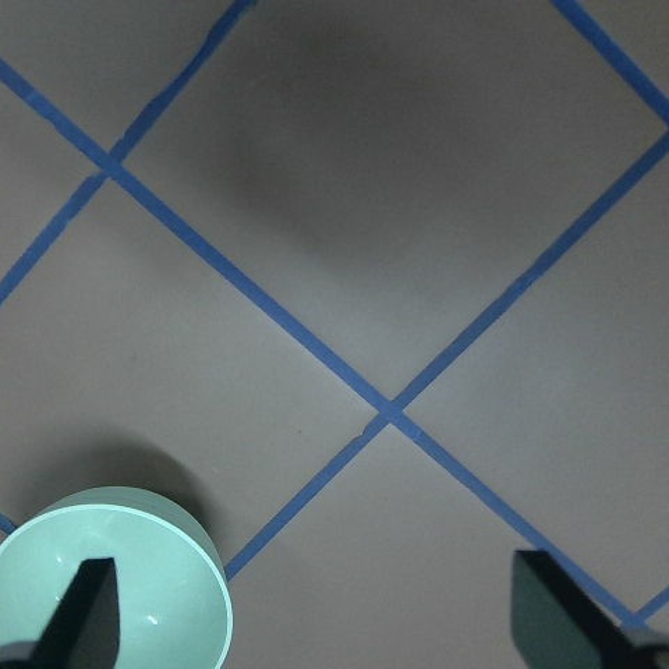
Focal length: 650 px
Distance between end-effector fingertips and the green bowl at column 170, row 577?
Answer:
About 29.5 centimeters.
